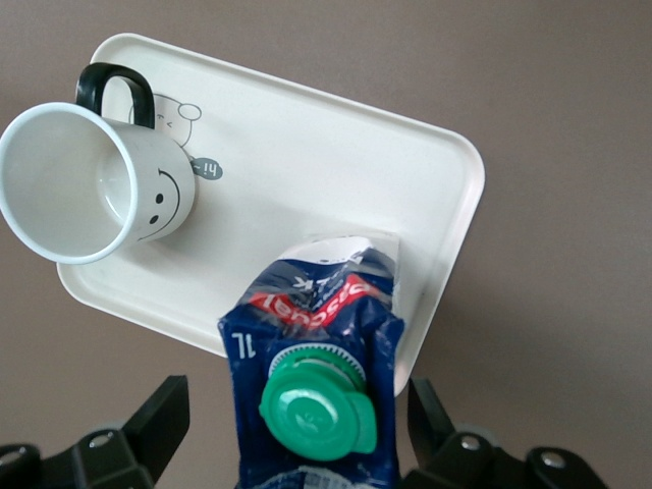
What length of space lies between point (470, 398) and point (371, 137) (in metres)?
0.218

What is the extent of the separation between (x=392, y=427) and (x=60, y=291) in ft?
1.133

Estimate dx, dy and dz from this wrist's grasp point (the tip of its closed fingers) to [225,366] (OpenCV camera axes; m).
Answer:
(-0.077, 0.043, 0.173)

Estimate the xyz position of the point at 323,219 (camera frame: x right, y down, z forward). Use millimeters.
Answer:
(-4, -20, 303)

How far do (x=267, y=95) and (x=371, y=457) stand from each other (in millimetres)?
256

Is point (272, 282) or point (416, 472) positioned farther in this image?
point (272, 282)

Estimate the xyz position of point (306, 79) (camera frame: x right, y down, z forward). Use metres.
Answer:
(-0.016, -0.122, 0.289)

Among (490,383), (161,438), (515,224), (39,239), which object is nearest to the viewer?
(161,438)

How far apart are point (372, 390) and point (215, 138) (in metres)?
0.246

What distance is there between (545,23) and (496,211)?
0.422 ft

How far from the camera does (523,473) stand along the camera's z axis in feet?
0.326

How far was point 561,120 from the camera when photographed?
27.1 centimetres

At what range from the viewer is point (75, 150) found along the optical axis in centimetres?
27.1

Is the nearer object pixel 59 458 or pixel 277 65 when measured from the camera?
pixel 59 458

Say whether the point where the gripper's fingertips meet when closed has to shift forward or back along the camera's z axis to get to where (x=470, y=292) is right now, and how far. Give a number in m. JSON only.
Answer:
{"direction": "forward", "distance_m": 0.135}

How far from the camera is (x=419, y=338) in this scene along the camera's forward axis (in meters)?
0.305

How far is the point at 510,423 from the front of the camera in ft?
1.019

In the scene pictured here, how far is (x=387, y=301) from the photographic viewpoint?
137 mm

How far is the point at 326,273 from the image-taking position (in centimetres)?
16.8

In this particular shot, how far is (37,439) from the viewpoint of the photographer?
37.7 cm

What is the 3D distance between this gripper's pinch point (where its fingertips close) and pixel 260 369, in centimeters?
4.5

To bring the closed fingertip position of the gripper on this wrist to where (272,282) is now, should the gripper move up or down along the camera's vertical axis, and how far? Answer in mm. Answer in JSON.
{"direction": "up", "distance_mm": 44}

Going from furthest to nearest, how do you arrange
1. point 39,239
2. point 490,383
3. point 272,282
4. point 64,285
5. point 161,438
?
point 64,285 → point 490,383 → point 39,239 → point 272,282 → point 161,438

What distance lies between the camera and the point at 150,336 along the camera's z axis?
0.342 metres

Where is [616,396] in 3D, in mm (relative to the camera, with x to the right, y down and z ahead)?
(218, 114, 296)

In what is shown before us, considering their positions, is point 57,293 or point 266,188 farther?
point 57,293

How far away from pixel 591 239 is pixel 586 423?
0.144m
